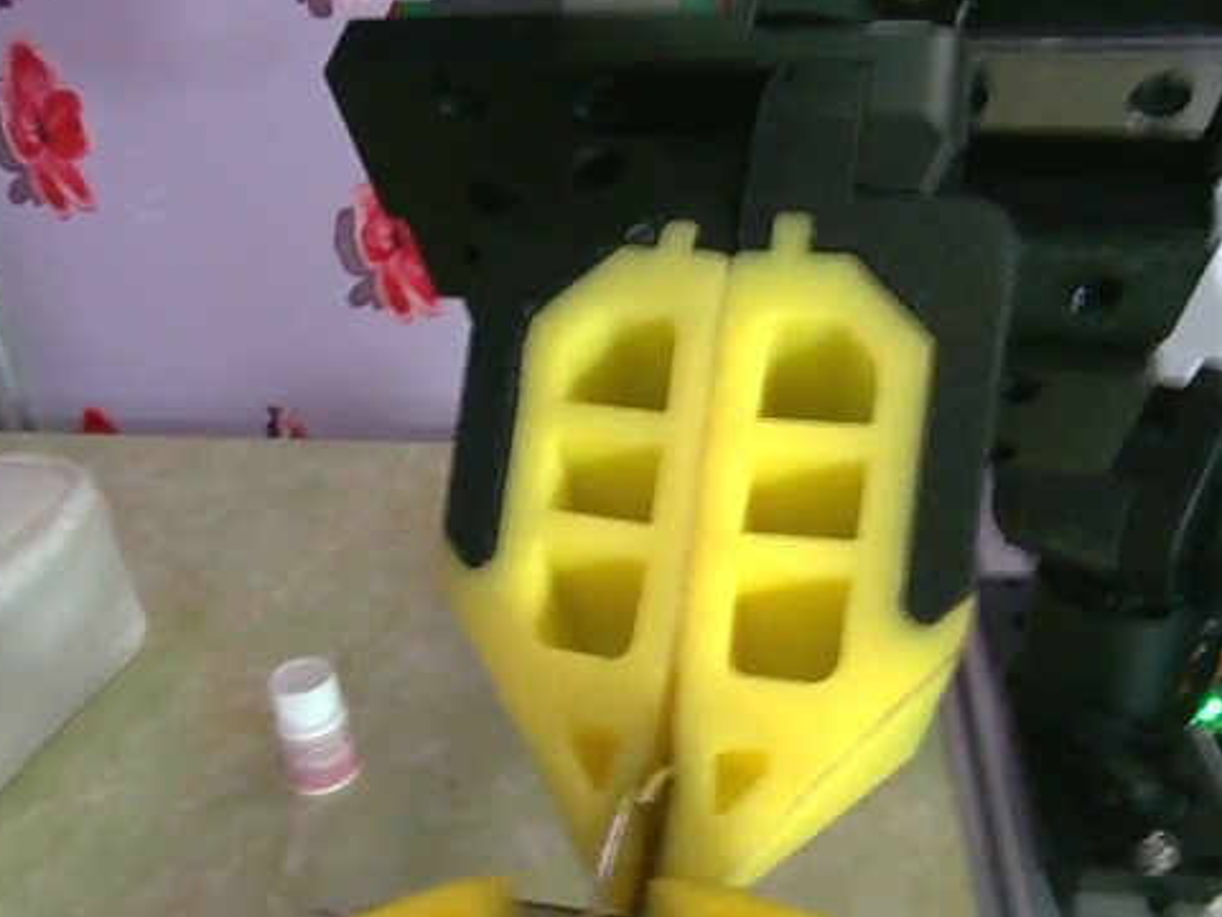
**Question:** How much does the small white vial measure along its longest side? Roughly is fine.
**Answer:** In real life, the small white vial is about 56 mm long.

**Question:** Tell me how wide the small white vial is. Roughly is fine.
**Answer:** The real-world width of the small white vial is close to 27 mm.

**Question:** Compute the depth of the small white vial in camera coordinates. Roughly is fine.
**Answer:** The range from the camera to the small white vial is 388 mm.

